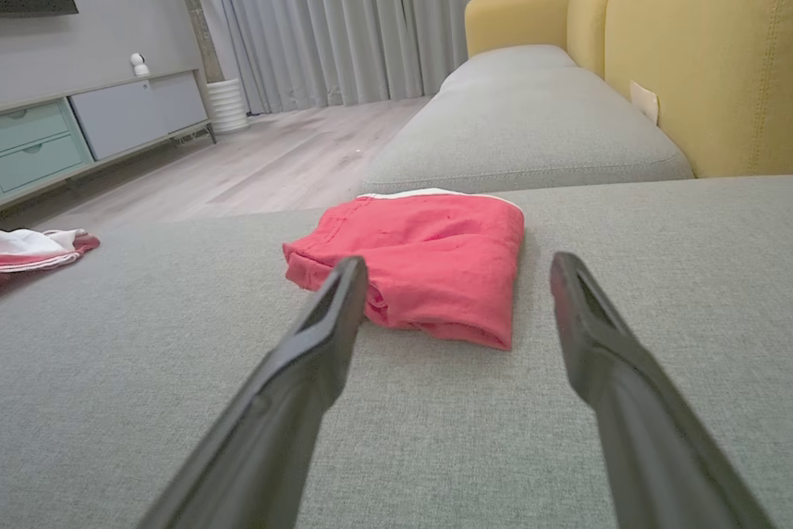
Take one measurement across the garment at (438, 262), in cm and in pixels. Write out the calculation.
Real size ≈ 15.3 cm
Opposite edges: (303, 238), (515, 276)
Size in the image = √((515 − 303)² + (276 − 238)²) = 215 px
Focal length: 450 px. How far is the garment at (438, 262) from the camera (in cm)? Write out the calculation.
Distance = focal length × real size ÷ size in the image = 450 × 15.3 ÷ 215 = 32.0 cm
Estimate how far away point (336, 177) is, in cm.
202.6
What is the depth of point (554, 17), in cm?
273.4
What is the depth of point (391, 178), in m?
0.76
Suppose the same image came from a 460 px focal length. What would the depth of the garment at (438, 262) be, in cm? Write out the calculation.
Distance = focal length × real size ÷ size in the image = 460 × 15.3 ÷ 215 = 32.7 cm
